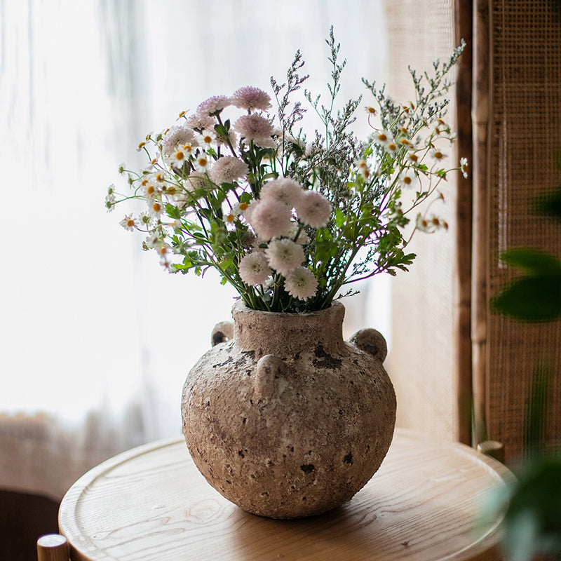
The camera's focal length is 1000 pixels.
Prompt: Which would need a longer box to fit in, the vase rim @ [249, 310] or the vase handle @ [269, 376]?
Response: The vase rim, by longest dimension.

Prompt: I need the width of the textured stone vase @ [289, 411]. No need to be exact.
Response: It's about 23 centimeters across.

Prompt: Let's figure out how wide the vase handle @ [269, 376] is. No need to be exact.
Response: Approximately 3 centimeters.

